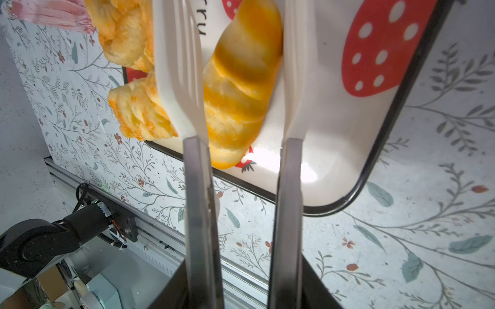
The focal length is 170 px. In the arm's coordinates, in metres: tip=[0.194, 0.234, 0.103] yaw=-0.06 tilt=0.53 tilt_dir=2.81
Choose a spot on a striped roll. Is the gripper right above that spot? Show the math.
Striped roll: pixel (241, 88)
Spot straight below the gripper: (288, 178)
Gap right in the picture ≈ -0.024 m
Gap up in the picture ≈ 0.078 m
Picture right, in the arm's axes = (cos(yaw), sin(yaw)) = (cos(-0.06), sin(-0.06)) = (0.998, -0.060)
Picture up, in the arm's axes = (-sin(yaw), cos(yaw)) = (0.060, 0.998)
Move = gap right × picture right + gap up × picture up = -0.024 × (0.998, -0.060) + 0.078 × (0.060, 0.998) = (-0.019, 0.079) m
New position = tip + move = (0.194, 0.234) + (-0.019, 0.079) = (0.175, 0.313) m
Distance to move = √((-0.019)² + 0.079²) = 0.081 m
Lined up (within 0.02 m)? 0.081 ≥ 0.02, so no
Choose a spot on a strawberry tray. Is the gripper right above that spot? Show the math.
Strawberry tray: pixel (334, 160)
Spot straight below the gripper: (288, 178)
Gap right in the picture ≈ 0.036 m
Gap up in the picture ≈ 0.027 m
Picture right, in the arm's axes = (cos(yaw), sin(yaw)) = (cos(-0.06), sin(-0.06)) = (0.998, -0.060)
Picture up, in the arm's axes = (-sin(yaw), cos(yaw)) = (0.060, 0.998)
Move = gap right × picture right + gap up × picture up = 0.036 × (0.998, -0.060) + 0.027 × (0.060, 0.998) = (0.038, 0.025) m
New position = tip + move = (0.194, 0.234) + (0.038, 0.025) = (0.232, 0.259) m
Distance to move = √(0.038² + 0.025²) = 0.045 m
Lined up (within 0.02 m)? 0.045 ≥ 0.02, so no
